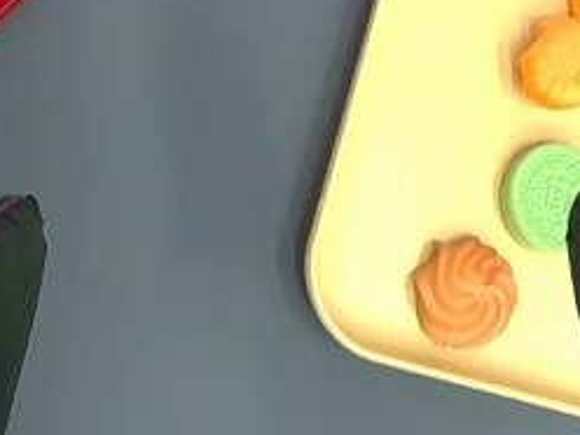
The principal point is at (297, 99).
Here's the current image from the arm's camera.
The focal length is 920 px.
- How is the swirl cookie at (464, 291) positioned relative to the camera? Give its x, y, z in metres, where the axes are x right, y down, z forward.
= 0.062, 0.071, 0.337
